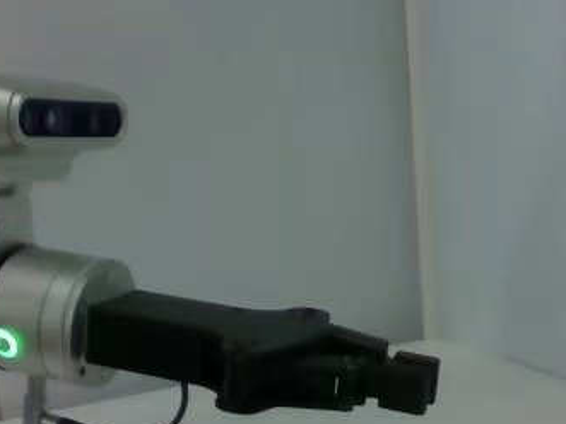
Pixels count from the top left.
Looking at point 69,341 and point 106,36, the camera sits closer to point 69,341.
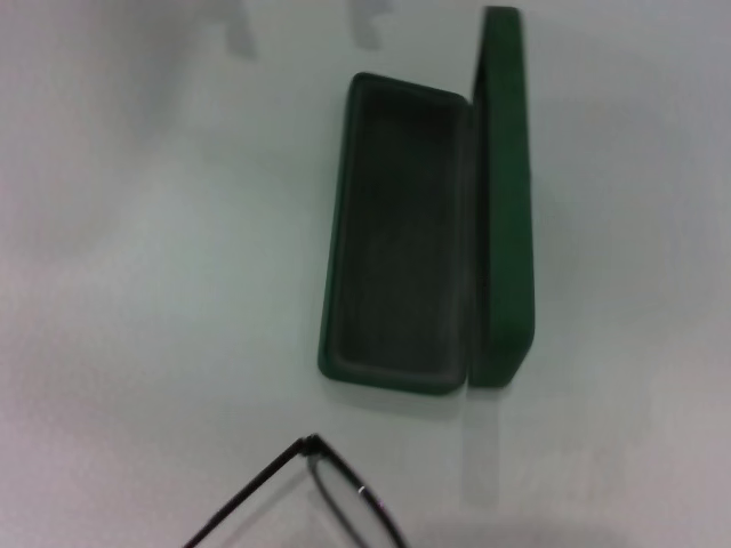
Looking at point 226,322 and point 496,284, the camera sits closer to point 496,284.
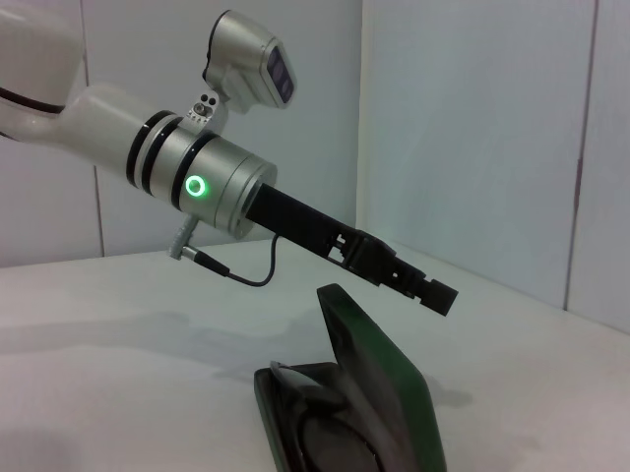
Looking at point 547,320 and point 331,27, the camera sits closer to point 547,320.
